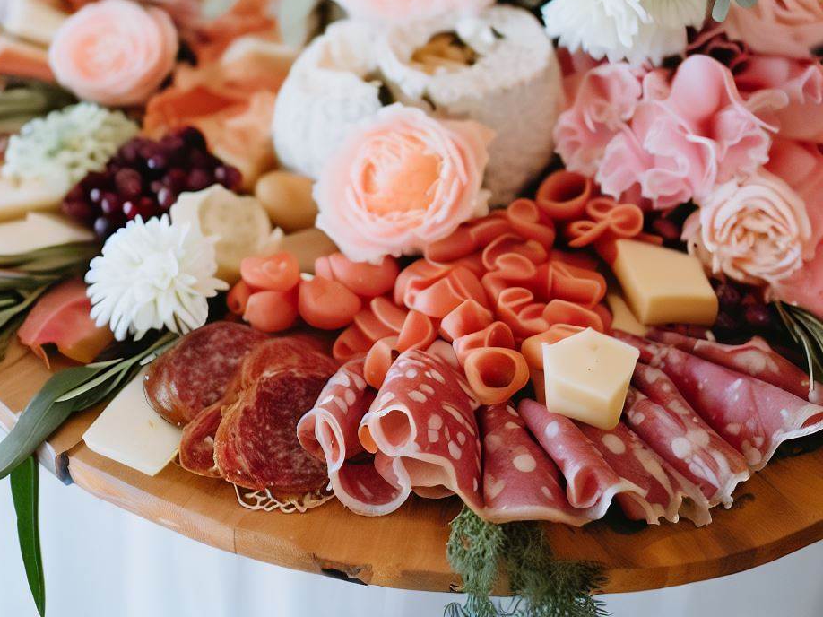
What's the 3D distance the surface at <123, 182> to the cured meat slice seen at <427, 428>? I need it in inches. roughly 8.9 inches
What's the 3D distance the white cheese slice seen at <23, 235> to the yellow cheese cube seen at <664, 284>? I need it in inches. roughly 12.3 inches
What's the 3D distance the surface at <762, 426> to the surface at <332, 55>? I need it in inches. roughly 11.2 inches
